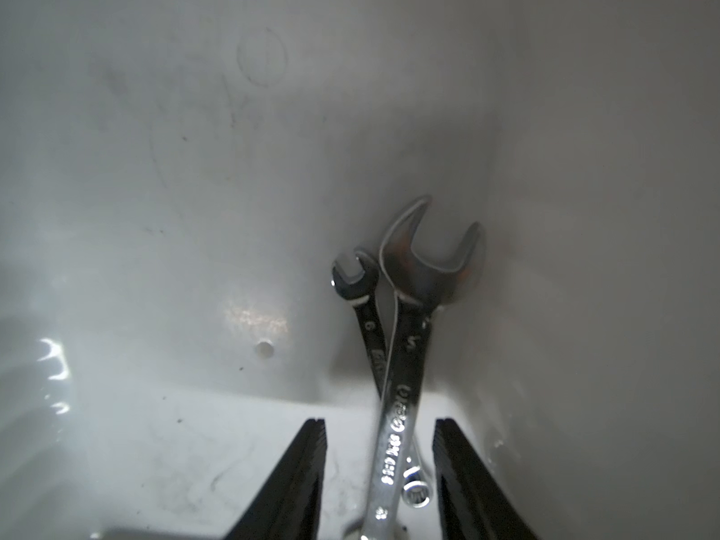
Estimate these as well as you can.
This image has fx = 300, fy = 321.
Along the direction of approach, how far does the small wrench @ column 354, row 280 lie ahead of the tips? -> approx. 0.016 m
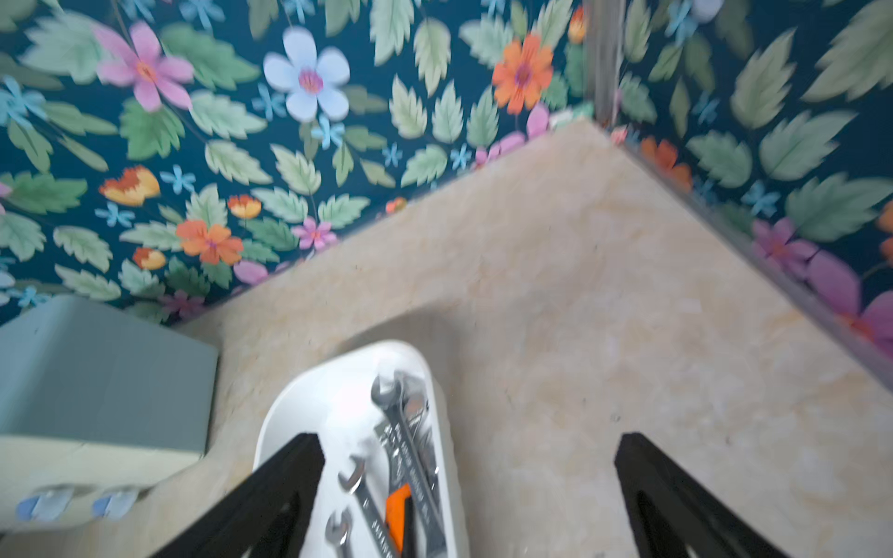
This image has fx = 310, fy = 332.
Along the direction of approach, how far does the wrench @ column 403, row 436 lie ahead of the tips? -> approx. 0.133 m
